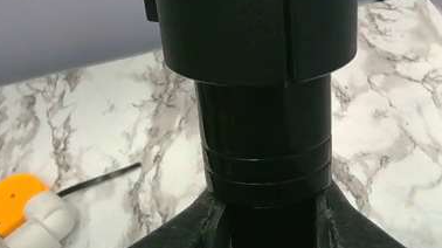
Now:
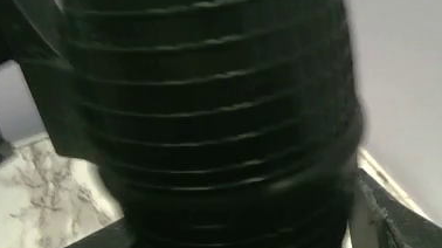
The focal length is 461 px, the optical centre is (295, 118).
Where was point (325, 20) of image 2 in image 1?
moved
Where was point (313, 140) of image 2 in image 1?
moved
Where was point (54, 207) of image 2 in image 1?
[169, 104]
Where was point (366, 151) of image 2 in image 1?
out of view
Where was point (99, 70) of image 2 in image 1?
moved
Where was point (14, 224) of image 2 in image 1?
[133, 112]
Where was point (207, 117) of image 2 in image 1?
moved
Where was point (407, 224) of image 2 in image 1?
on the gripper
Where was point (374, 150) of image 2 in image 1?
out of view
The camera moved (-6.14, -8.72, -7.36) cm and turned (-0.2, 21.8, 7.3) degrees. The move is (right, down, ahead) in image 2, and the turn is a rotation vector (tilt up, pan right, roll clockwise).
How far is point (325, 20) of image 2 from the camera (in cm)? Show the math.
Same point in image 1: it moved, so can't triangulate
Depth by eye ~ 9.7 cm
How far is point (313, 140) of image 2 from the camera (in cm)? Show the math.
Same point in image 1: it moved, so can't triangulate
Depth by eye ~ 10.1 cm
